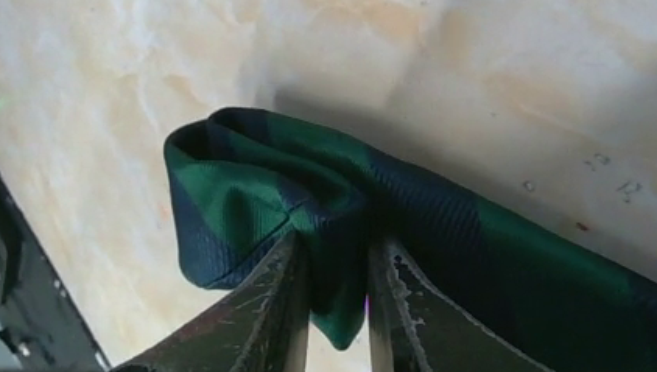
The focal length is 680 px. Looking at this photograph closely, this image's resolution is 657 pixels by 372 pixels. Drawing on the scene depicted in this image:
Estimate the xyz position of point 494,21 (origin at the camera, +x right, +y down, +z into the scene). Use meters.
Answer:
(0.030, -0.030, 0.118)

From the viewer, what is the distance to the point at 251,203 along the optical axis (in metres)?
0.14

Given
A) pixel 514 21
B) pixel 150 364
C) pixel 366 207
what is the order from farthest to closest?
pixel 366 207
pixel 514 21
pixel 150 364

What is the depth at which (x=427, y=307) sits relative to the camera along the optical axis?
0.10m

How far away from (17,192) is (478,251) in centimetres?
29.0

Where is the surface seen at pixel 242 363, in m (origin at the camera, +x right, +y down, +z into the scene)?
(-0.010, 0.020, 0.079)

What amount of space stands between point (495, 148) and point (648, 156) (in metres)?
0.03

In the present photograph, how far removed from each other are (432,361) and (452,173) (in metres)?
0.06

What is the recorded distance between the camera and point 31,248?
360 mm

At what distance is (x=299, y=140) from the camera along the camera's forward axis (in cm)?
15.0

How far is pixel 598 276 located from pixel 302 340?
0.06m

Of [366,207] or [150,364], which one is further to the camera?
[366,207]

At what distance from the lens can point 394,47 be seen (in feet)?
0.45

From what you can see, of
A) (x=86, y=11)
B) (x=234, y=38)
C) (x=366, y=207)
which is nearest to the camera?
(x=366, y=207)

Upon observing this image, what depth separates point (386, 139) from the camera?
0.484 ft

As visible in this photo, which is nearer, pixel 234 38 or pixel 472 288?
pixel 472 288

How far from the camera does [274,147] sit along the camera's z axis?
154 millimetres

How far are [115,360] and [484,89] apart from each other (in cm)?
25.2

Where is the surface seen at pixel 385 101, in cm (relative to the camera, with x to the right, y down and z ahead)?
(1.2, -1.8, 14.4)

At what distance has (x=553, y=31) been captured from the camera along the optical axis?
0.11 metres

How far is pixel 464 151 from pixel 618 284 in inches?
1.51

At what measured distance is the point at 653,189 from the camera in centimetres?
10.7
